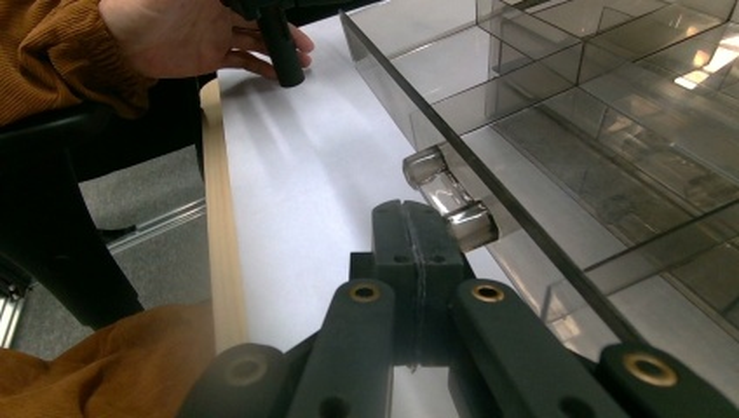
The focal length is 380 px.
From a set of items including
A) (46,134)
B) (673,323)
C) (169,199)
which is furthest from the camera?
(169,199)

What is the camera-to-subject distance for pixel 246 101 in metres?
0.335

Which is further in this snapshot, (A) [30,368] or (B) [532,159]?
(A) [30,368]

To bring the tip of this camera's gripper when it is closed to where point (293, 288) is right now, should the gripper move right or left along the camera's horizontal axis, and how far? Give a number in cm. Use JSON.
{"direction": "left", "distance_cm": 4.6}

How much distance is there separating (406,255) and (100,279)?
1.413 ft

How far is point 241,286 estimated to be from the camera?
19.8cm

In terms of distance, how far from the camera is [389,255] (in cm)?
8.3

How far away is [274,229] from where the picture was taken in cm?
22.0

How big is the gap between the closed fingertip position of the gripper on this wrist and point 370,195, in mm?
112

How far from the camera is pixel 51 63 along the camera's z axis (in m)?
0.265

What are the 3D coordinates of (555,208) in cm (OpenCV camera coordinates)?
(9.4, 0.0, 19.1)

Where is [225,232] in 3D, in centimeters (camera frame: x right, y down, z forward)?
(-9.4, 1.6, 24.8)

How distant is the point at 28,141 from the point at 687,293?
0.396 metres

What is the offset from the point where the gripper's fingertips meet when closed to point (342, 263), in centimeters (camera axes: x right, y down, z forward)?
(-2.2, 2.2, 8.1)

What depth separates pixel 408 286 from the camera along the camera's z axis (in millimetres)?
80

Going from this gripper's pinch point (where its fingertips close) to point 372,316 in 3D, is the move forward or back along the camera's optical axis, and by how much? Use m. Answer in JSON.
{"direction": "back", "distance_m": 0.048}

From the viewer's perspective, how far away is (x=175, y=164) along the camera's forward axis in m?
1.582

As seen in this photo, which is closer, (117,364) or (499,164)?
(499,164)

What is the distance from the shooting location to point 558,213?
7.40 inches

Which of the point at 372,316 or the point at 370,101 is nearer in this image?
the point at 372,316

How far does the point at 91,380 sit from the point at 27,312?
4.309ft

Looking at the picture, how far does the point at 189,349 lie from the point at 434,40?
34.4 centimetres

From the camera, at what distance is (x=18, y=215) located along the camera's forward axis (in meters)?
0.320

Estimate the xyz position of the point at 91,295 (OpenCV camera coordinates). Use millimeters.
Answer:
(-295, 92, 400)

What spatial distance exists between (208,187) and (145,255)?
3.783ft

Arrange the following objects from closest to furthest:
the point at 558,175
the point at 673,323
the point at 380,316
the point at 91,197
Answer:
the point at 380,316
the point at 673,323
the point at 558,175
the point at 91,197

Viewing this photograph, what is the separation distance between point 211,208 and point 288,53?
0.148 meters
